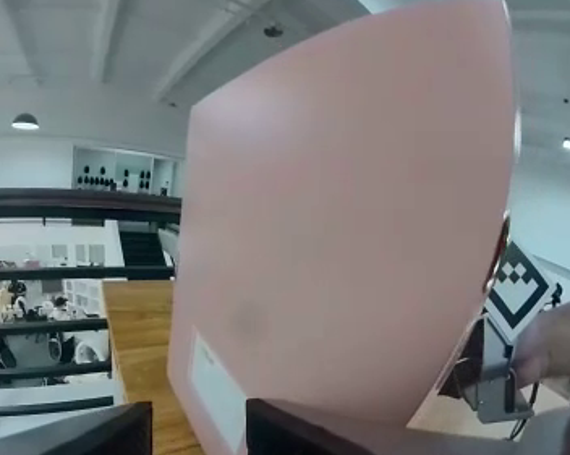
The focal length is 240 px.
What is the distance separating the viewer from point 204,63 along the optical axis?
4.14 metres

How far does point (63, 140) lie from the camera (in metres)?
4.31

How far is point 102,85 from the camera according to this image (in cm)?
430.8

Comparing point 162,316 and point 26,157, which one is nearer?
point 162,316

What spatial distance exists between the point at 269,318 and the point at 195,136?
0.19 meters

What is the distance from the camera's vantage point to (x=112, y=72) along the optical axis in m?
4.03

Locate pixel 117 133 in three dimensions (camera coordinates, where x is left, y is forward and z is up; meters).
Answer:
(3.943, 5.185, 2.612)

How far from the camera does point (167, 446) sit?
15.4 centimetres

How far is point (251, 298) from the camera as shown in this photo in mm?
150

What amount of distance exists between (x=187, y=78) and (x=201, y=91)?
573 mm

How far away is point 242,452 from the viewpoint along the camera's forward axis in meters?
0.13

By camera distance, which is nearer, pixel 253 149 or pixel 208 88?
pixel 253 149

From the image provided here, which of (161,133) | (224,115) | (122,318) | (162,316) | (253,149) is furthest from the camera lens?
(161,133)

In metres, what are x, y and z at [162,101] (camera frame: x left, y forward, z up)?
(2.769, 5.488, 3.317)

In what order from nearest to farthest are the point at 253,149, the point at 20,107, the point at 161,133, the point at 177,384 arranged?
the point at 253,149 → the point at 177,384 → the point at 20,107 → the point at 161,133

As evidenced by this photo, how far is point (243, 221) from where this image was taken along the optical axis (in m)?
0.16

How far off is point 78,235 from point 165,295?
612.0 cm

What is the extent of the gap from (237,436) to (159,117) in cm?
703.7

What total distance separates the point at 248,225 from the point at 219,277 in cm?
5.1

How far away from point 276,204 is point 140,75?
19.888ft

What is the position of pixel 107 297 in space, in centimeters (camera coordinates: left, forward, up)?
(36.9, 40.9, -13.8)

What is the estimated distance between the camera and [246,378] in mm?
143

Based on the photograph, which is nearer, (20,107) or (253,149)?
(253,149)
